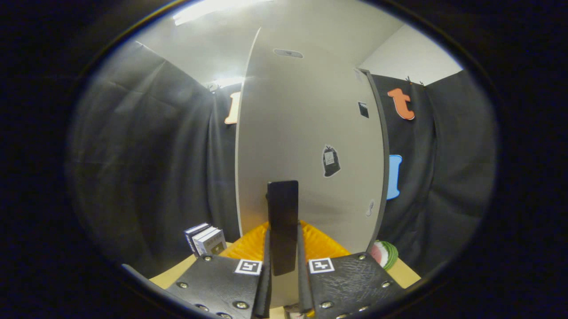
The distance from the camera to the spot at (216, 94) is 100 cm.
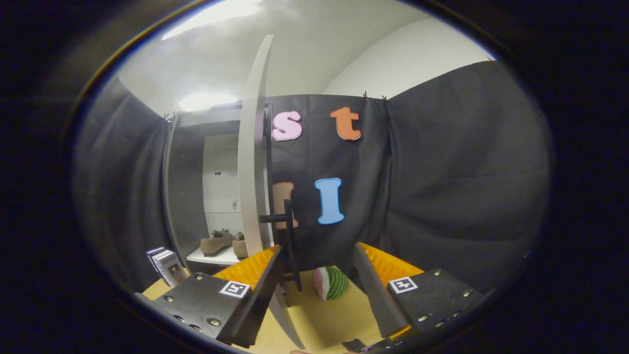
The distance from the camera to the white shelf seen at (212, 256) is 42 cm.
